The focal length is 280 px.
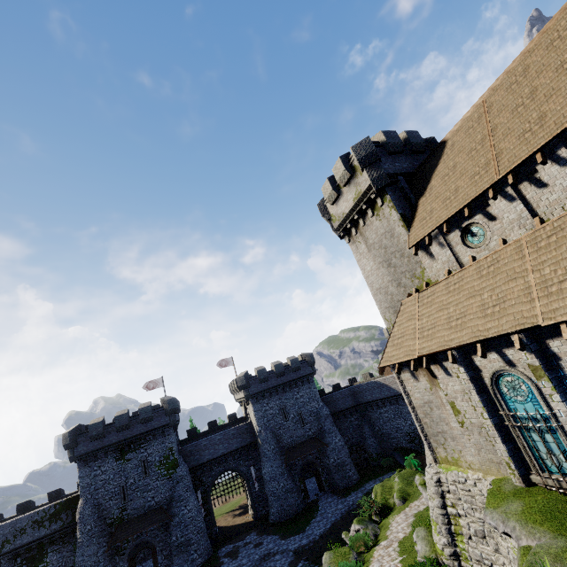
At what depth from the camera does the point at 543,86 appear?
11711 millimetres

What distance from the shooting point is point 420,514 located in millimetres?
20875

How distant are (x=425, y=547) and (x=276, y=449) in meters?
23.9

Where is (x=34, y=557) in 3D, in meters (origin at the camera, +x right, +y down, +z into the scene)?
(-25.75, 28.41, 29.38)

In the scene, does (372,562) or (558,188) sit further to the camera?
(372,562)

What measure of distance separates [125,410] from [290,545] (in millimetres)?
22866

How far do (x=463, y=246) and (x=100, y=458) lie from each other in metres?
40.4

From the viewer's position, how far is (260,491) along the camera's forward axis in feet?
122

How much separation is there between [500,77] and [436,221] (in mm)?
7599

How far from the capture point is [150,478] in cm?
3206

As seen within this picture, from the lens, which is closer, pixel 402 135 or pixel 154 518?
pixel 402 135

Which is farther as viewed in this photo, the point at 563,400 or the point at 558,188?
the point at 558,188

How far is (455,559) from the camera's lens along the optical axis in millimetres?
13812

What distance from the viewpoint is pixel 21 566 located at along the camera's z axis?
28875mm

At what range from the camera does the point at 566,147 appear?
10578 millimetres

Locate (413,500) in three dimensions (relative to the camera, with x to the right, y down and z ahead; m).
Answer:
(10.68, 17.82, 23.33)

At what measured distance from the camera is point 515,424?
11.1 meters

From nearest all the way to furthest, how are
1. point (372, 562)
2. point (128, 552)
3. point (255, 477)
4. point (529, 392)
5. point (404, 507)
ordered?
point (529, 392), point (372, 562), point (404, 507), point (128, 552), point (255, 477)

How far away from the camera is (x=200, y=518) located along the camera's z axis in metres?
31.8

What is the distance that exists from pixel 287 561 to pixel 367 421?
21.4m

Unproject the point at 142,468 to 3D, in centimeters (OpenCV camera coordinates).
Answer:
(-1604, 2097, 3219)

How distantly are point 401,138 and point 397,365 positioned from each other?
16.5 meters

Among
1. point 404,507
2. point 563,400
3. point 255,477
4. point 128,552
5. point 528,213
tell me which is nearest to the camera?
point 563,400
